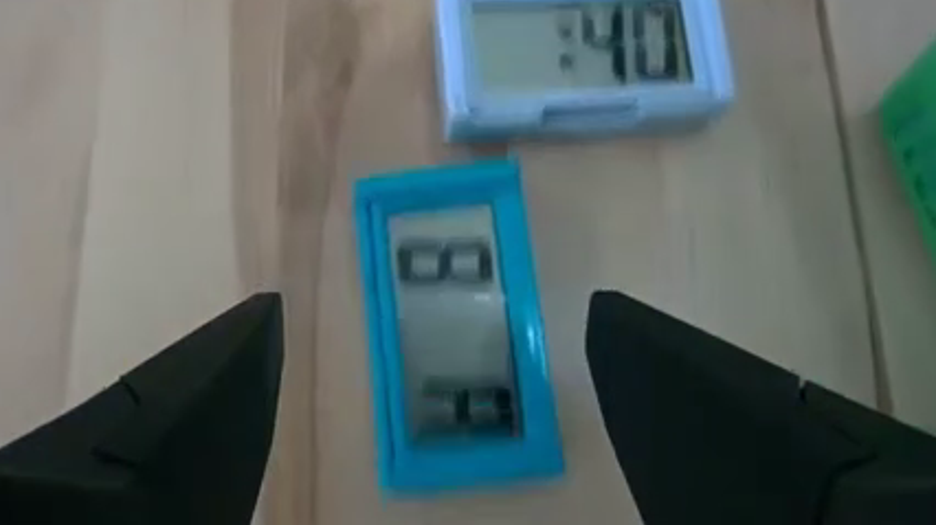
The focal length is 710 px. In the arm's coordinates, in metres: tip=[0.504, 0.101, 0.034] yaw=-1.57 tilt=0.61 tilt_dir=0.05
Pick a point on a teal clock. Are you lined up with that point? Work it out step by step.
Teal clock: pixel (458, 326)
Where the gripper would land if it went straight down: (433, 331)
Offset right in the picture ≈ 0.005 m
Offset up in the picture ≈ 0.001 m
Picture right, in the arm's axes = (cos(yaw), sin(yaw)) = (cos(-1.57), sin(-1.57)) = (0.001, -1.000)
Picture up, in the arm's axes = (-sin(yaw), cos(yaw)) = (1.000, 0.001)
Move = offset right × picture right + offset up × picture up = 0.005 × (0.001, -1.000) + 0.001 × (1.000, 0.001) = (0.001, -0.005) m
New position = tip + move = (0.504, 0.101) + (0.001, -0.005) = (0.505, 0.096) m
Distance to move = √(0.001² + (-0.005)²) = 0.005 m
Lined up (within 0.02 m)? 0.005 < 0.02, so yes
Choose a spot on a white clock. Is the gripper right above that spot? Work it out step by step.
White clock: pixel (583, 49)
Where the gripper would land if it went straight down: (433, 331)
Offset right in the picture ≈ 0.034 m
Offset up in the picture ≈ 0.060 m
Picture right, in the arm's axes = (cos(yaw), sin(yaw)) = (cos(-1.57), sin(-1.57)) = (0.001, -1.000)
Picture up, in the arm's axes = (-sin(yaw), cos(yaw)) = (1.000, 0.001)
Move = offset right × picture right + offset up × picture up = 0.034 × (0.001, -1.000) + 0.060 × (1.000, 0.001) = (0.060, -0.034) m
New position = tip + move = (0.504, 0.101) + (0.060, -0.034) = (0.564, 0.067) m
Distance to move = √(0.060² + (-0.034)²) = 0.069 m
Lined up (within 0.02 m)? 0.069 ≥ 0.02, so no
